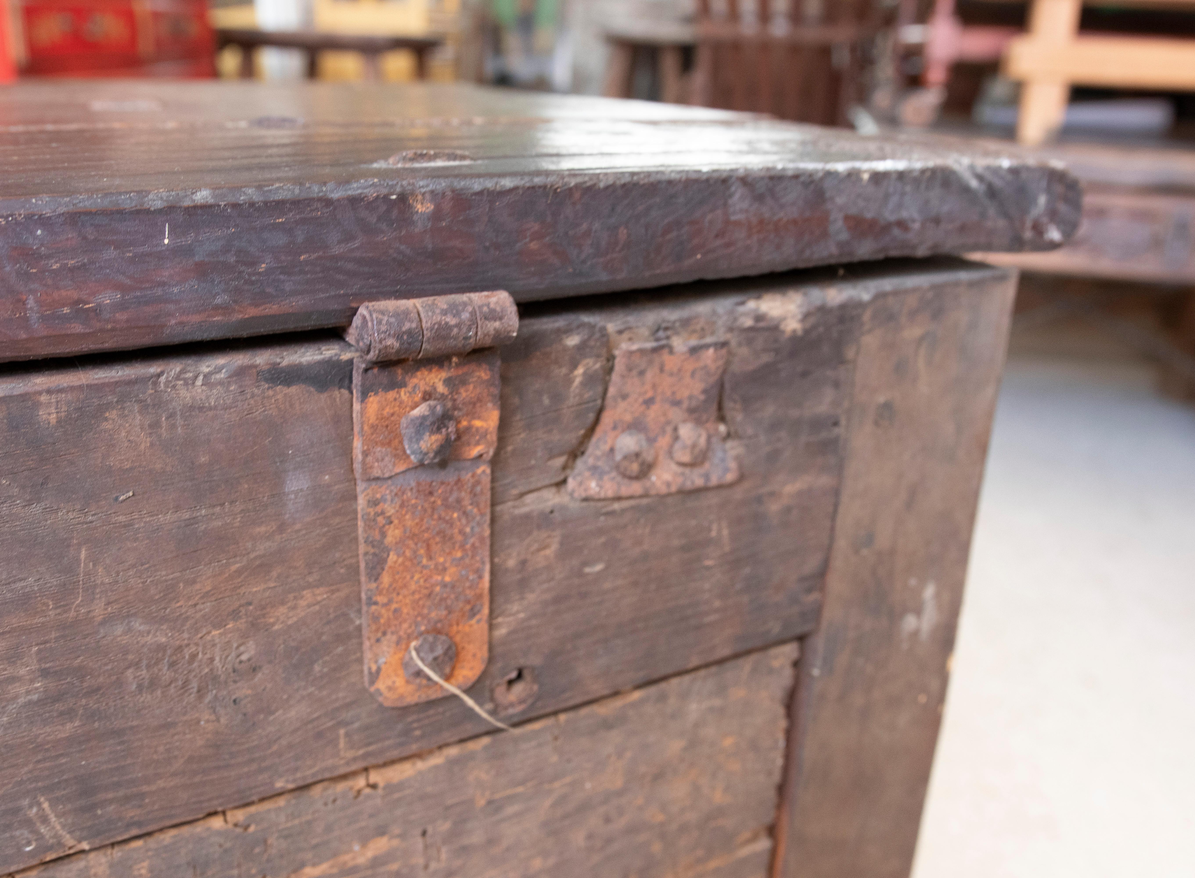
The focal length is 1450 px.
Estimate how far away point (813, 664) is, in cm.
44.8
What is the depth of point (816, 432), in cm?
41.7
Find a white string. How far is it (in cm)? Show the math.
Location: (458, 693)
Endpoints: (411, 655), (513, 730)
Apparent size = √((513 - 411)² + (730 - 655)²) = 127 px
True size ≈ 3.3 cm
Depth = focal length · true size / apparent size = 1450 · 3.3 / 127 = 37.7 cm
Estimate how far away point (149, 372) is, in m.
0.32
